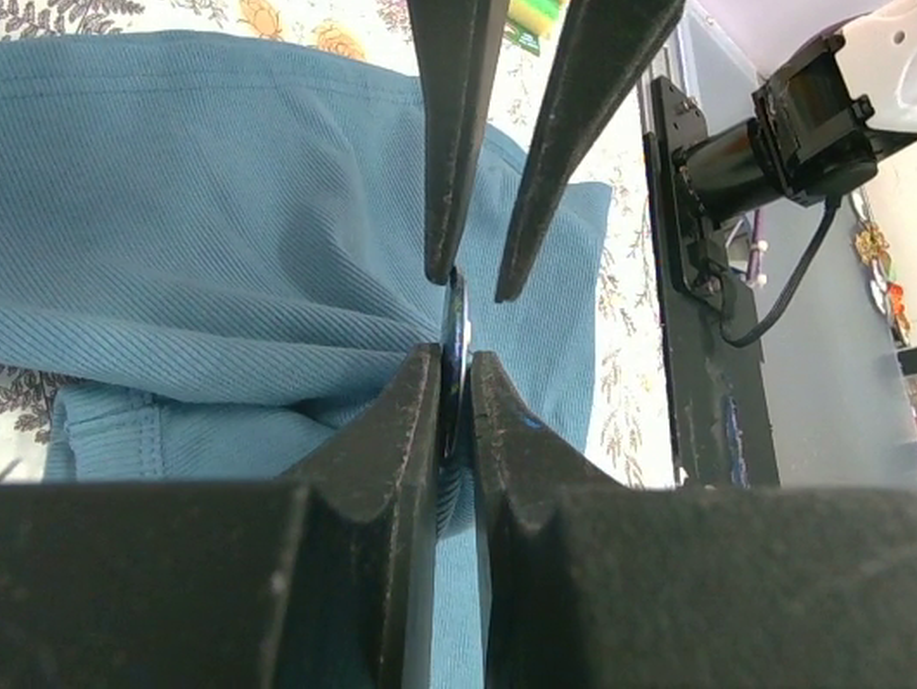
| required lateral move for the garment seen at x=173, y=220 | left |
| forward reach from the gripper tips to the garment seen at x=173, y=220 | 7.3 cm |
